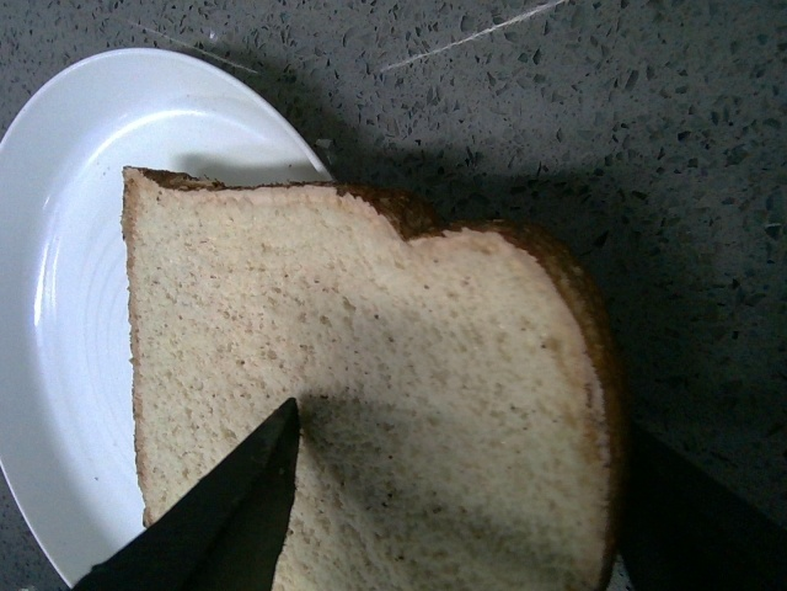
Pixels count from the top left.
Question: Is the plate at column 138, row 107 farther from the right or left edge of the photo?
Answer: right

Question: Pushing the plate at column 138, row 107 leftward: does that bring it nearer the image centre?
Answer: no

